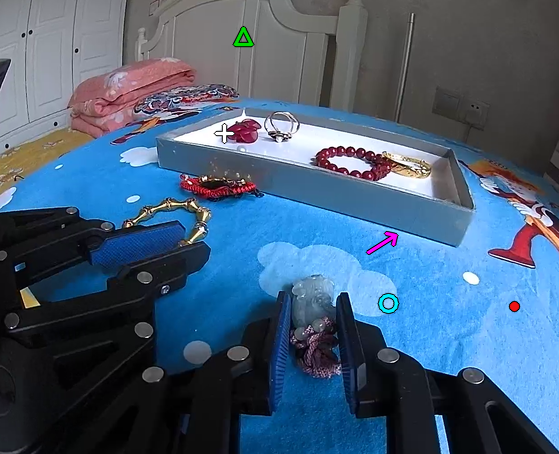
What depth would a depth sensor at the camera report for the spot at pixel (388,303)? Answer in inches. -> 5.3 in
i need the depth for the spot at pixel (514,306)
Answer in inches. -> 4.9 in
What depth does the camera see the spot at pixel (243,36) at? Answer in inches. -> 37.6 in
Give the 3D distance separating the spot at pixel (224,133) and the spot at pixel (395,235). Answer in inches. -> 10.2 in
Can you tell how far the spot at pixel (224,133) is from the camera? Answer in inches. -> 13.7 in
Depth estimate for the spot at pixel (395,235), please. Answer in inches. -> 7.4 in
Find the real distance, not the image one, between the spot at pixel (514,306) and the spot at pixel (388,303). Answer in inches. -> 3.6 in
